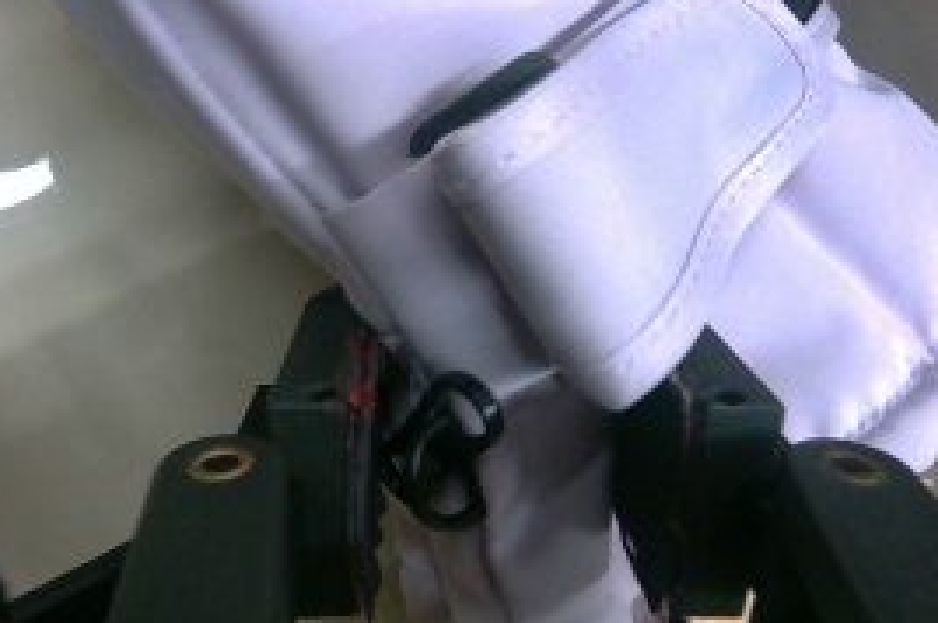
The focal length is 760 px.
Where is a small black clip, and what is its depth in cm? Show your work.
Pixel: (432, 449)
Edges: (411, 510), (496, 399)
Size in pixels = √((496 - 411)² + (510 - 399)²) = 140 px
Real size ≈ 1.6 cm
Depth = focal length · real size / size in pixels = 760 · 1.6 / 140 = 8.7 cm
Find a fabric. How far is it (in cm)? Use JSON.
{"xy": [712, 183], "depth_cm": 8.2}
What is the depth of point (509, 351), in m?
0.086
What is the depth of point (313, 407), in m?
0.075
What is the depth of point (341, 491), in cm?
7.4
